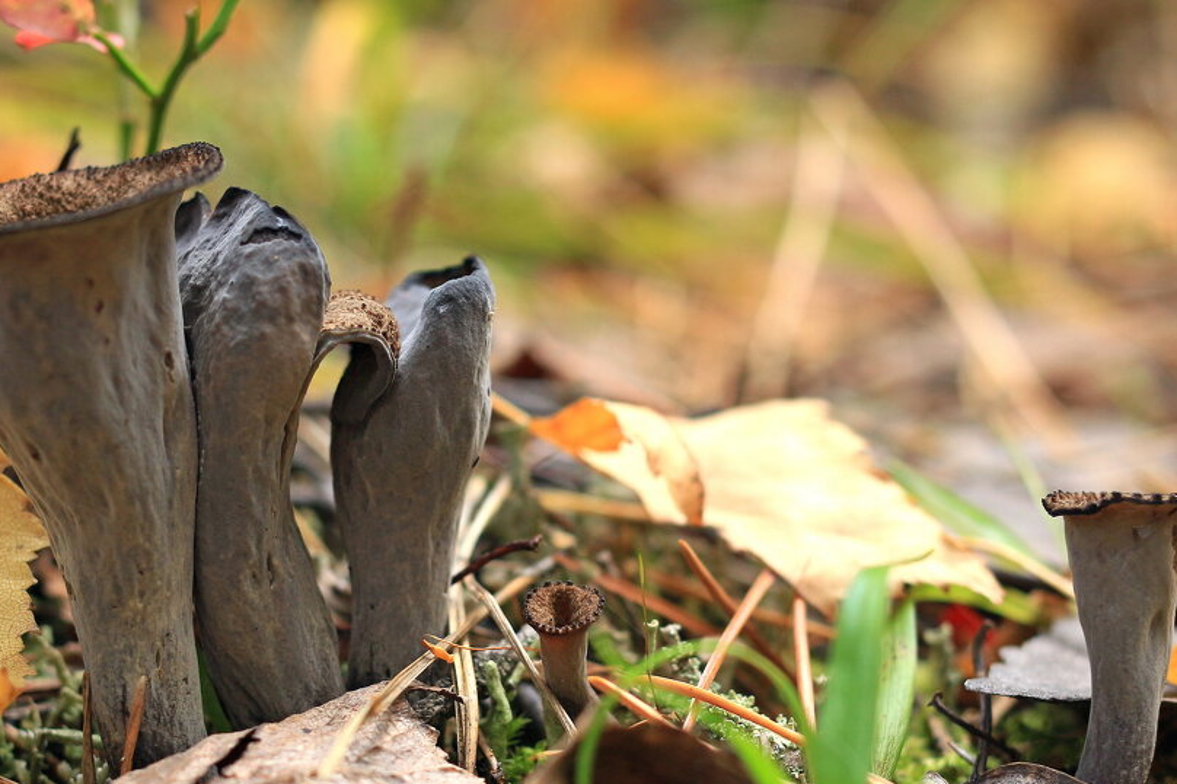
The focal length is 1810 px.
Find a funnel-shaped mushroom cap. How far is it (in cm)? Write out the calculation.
Pixel: (89, 401)
Endpoints: (37, 175), (168, 752)
Size in pixels = sqrt((168 - 37)^2 + (752 - 175)^2) = 592 px
True size ≈ 5.3 cm
Distance from the camera = focal length * true size / size in pixels = 1810 * 5.3 / 592 = 16.2 cm
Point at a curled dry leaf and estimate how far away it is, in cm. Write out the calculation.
Pixel: (774, 490)
Endpoints: (536, 423), (998, 585)
Size in pixels = sqrt((998 - 536)^2 + (585 - 423)^2) = 490 px
True size ≈ 6.4 cm
Distance from the camera = focal length * true size / size in pixels = 1810 * 6.4 / 490 = 23.6 cm
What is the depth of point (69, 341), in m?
0.159
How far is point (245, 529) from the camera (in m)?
0.181
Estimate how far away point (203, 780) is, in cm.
16.8
